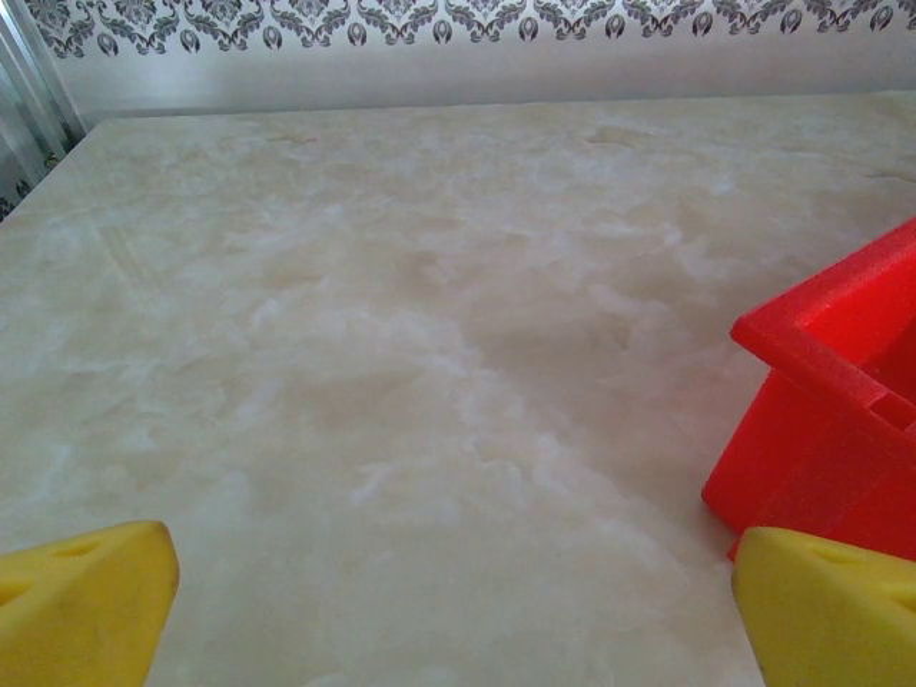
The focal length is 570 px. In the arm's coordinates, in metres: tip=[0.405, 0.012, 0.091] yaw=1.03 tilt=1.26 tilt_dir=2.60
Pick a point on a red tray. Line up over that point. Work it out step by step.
Red tray: at (819, 458)
Spot straight below the gripper: below the image
Gap right in the image ≈ 0.085 m
Gap up in the image ≈ 0.031 m
Image right, in the arm's axes = (cos(yaw), sin(yaw)) = (cos(1.03), sin(1.03)) = (0.515, 0.857)
Image up, in the arm's axes = (-sin(yaw), cos(yaw)) = (-0.857, 0.515)
Move = gap right * image right + gap up * image up = 0.085 * (0.515, 0.857) + 0.031 * (-0.857, 0.515) = (0.017, 0.089) m
Goal = tip + move = (0.405, 0.012) + (0.017, 0.089) = (0.422, 0.101) m
Length of the move = sqrt(0.017^2 + 0.089^2) = 0.091 m
Lined up already (within 0.02 m)? 0.091 >= 0.02, so no
